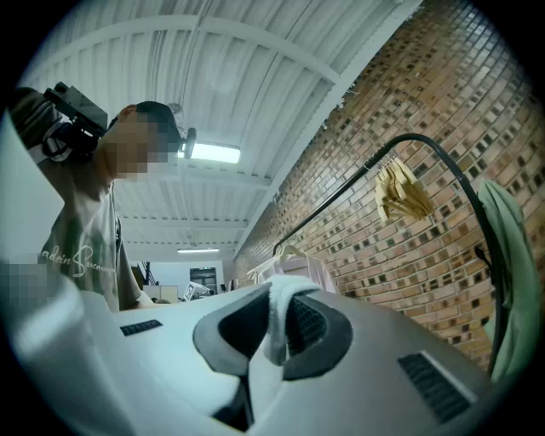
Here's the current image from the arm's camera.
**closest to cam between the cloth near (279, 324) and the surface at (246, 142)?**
the cloth near (279, 324)

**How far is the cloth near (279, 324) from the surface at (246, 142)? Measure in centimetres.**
186.9 cm

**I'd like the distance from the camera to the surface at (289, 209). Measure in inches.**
59.5 in

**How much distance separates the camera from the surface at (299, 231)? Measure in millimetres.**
1349 mm

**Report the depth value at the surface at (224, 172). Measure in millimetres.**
1820 mm

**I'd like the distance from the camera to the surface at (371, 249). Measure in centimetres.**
68.2 cm

